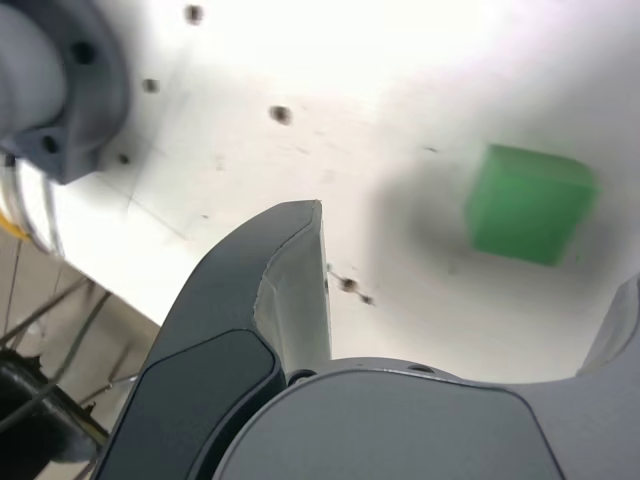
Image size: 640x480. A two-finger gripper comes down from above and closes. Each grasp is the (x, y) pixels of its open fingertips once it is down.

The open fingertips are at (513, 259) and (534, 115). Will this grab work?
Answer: Yes

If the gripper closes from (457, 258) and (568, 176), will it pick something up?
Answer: No

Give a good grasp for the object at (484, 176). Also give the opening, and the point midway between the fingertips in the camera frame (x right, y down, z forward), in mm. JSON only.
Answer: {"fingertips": [[447, 139], [589, 242]], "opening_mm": 90, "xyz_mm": [101, -24, 193]}

